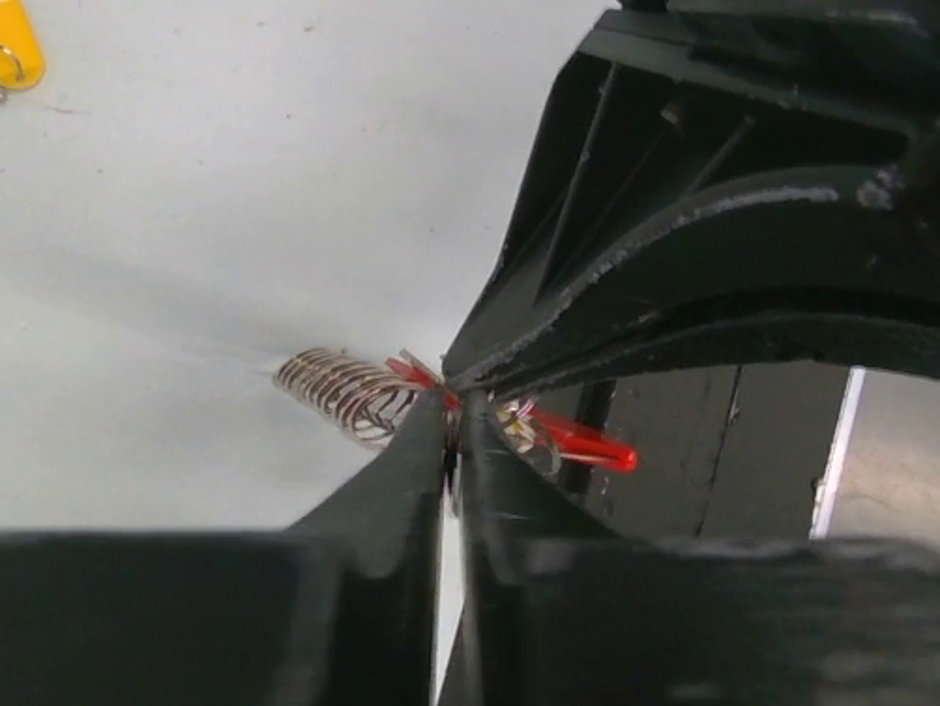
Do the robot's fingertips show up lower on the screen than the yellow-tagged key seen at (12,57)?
Yes.
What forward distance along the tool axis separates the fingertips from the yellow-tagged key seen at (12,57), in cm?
19
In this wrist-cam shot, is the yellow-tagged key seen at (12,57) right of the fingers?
No.
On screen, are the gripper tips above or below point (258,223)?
Below.
